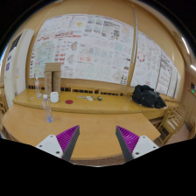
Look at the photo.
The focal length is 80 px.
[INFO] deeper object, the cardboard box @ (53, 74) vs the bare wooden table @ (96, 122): the cardboard box
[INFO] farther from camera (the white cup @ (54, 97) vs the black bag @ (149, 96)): the black bag
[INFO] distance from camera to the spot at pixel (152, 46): 39.2 inches
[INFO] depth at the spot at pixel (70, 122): 22.8 inches
